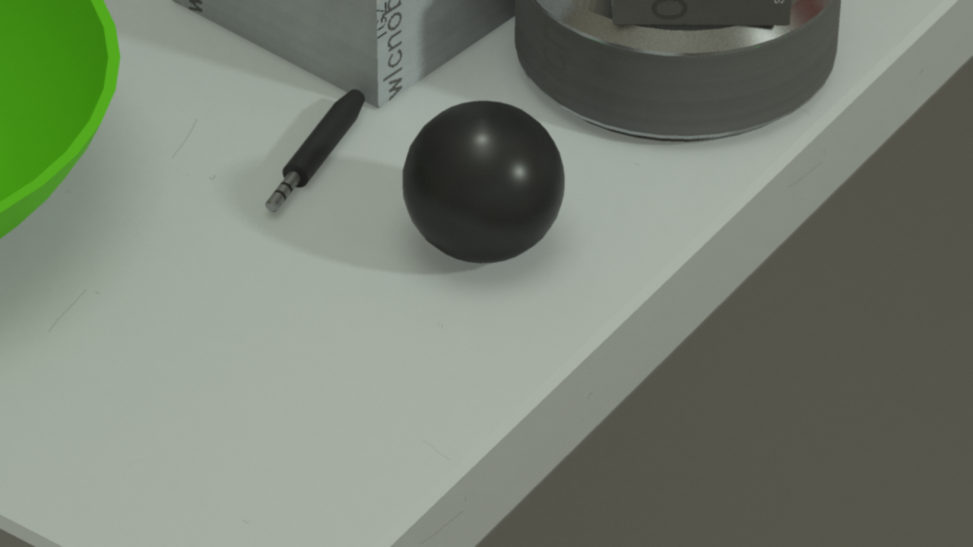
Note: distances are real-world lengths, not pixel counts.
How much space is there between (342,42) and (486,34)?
4.7 centimetres

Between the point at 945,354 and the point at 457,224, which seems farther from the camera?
the point at 945,354

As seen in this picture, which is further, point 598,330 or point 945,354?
point 945,354

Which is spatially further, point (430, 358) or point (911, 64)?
point (911, 64)

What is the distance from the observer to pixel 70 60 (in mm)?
914

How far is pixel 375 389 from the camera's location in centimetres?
85.9

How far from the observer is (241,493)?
2.724ft

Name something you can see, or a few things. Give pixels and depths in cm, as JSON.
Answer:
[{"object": "ball", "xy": [483, 181], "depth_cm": 86.8}]

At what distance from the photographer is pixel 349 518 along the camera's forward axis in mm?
824

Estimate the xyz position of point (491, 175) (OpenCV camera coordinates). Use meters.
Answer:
(0.001, -0.023, 0.868)

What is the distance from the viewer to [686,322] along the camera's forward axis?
0.913 meters

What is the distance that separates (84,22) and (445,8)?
0.097m

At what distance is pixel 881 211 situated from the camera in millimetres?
2345

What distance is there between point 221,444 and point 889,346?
1.432 metres

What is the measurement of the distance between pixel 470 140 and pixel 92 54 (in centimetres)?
10.3

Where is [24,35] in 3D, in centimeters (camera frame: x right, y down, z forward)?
(-11.8, -6.1, 93.0)

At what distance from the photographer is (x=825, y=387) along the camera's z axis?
7.255 ft

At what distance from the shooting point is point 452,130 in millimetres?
874
